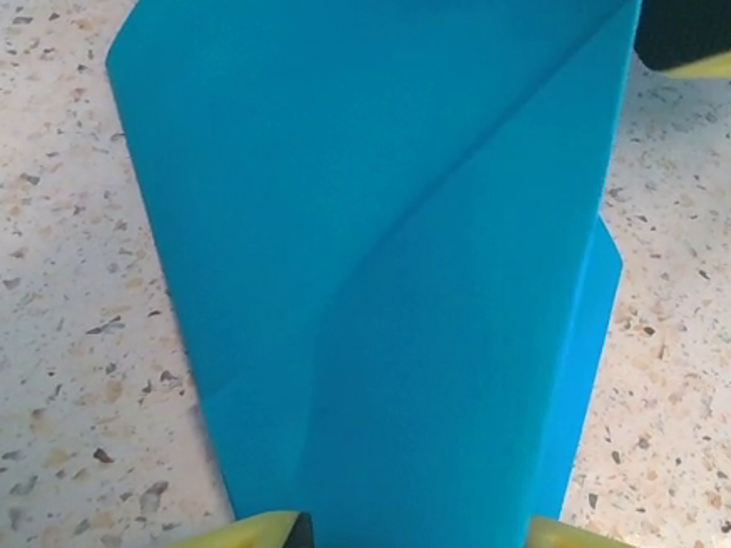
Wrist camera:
Which direction and how far sideways to align the fingertips with the paper at <395, 239> (mm)? Answer in JSON. Use signs: + is left. -> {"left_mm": 2}
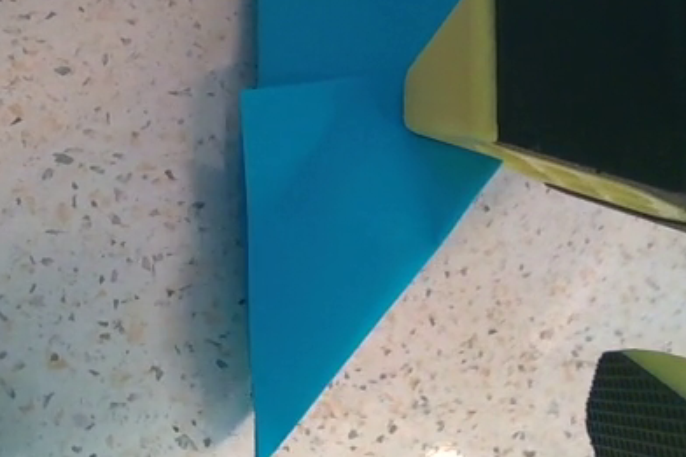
Which direction and how far sideways to align the fingertips with the paper plane at <380, 27> (mm)? Answer in JSON. Count left as positive. -> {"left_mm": -29}
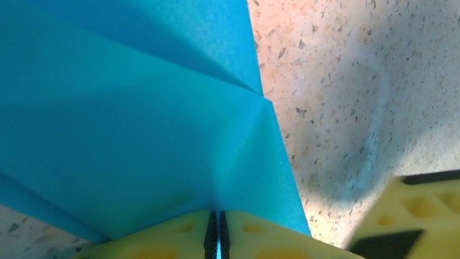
Which direction and how far sideways to align the fingertips with the paper plane at <111, 70> (mm)? Answer in JSON. Use signs: + is left. -> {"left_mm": 19}
